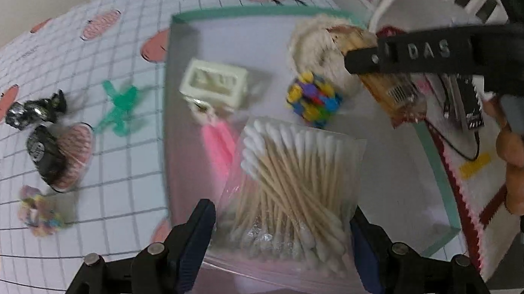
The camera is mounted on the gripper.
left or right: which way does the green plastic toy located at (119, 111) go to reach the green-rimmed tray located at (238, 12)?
right
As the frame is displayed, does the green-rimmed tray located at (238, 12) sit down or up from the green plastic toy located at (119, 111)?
up
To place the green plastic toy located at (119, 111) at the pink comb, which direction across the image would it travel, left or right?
right
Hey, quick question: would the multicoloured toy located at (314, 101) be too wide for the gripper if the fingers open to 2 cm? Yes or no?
Yes.
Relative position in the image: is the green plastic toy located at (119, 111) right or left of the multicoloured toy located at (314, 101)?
left
